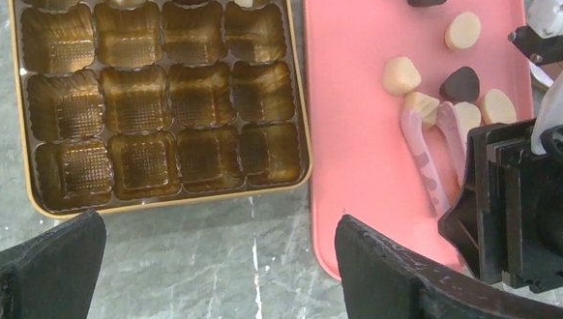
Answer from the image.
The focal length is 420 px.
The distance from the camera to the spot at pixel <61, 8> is 11.2 in.
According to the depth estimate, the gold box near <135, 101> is 11.7 in from the camera.
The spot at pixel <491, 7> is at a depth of 16.7 in.
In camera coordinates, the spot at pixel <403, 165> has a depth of 14.7 in.
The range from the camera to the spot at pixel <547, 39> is 9.2 in.
